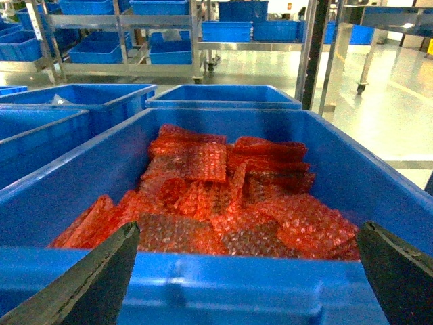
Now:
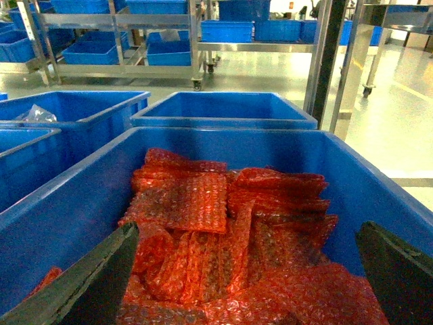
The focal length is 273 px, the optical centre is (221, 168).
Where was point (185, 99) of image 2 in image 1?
[188, 90]
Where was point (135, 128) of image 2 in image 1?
[150, 109]
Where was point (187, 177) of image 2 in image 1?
[194, 145]
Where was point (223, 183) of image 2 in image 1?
[223, 149]
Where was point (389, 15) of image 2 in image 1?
[365, 15]
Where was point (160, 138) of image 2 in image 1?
[170, 116]
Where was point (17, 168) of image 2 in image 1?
[59, 137]
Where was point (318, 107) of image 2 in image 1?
[307, 98]
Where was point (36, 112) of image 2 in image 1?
[59, 101]
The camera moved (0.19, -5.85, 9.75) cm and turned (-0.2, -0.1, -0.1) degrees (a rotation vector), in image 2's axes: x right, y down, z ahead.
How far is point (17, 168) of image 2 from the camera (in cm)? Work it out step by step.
In image 1: (59, 137)
Lens distortion: small
Without the rotation = (59, 137) rotated by (0.2, 0.1, 0.1) degrees = (60, 136)
Disparity in x = 60 - 17 = 43 px
Pixels from centre = 60 - 221 = -161 px
Depth = (focal length · move right - pixels from centre · move ahead) / disparity = (273 · 0.19 - (-161) · 9.75) / 43 = (51.87 - (-1569.75)) / 43 = 1621.62 / 43 = 37.7 cm
